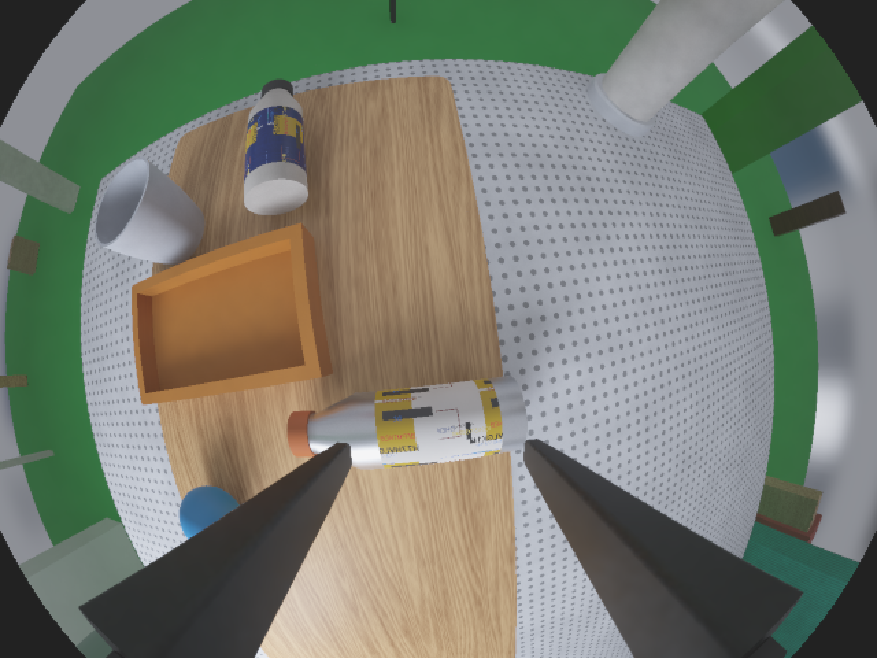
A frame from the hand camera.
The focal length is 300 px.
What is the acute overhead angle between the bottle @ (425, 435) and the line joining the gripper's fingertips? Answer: Around 5°.
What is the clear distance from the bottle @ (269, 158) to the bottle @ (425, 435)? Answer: Around 0.143 metres.
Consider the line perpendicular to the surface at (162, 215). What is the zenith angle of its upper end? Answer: Around 88°.
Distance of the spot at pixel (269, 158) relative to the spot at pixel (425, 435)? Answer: Around 0.201 metres.
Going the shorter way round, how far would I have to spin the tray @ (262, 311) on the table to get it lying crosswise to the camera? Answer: Around 11°.
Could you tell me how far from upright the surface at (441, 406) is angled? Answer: Around 52°.
